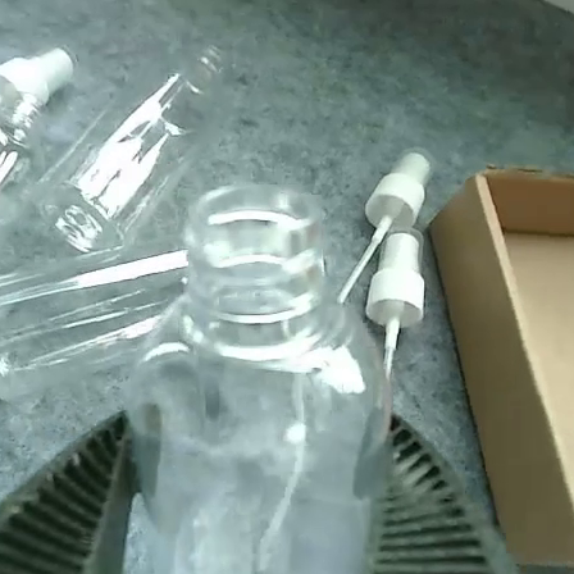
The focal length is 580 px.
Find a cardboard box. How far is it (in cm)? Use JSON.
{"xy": [522, 236], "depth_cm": 28.9}
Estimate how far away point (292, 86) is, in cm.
30.5
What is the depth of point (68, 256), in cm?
23.7
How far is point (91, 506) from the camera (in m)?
0.096
